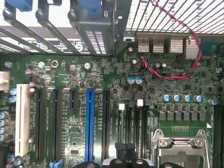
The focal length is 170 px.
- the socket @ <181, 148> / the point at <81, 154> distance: 5.0 inches
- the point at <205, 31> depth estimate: 6.8 inches
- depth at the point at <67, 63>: 8.4 inches
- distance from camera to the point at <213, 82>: 8.4 inches
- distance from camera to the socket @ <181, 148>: 8.0 inches
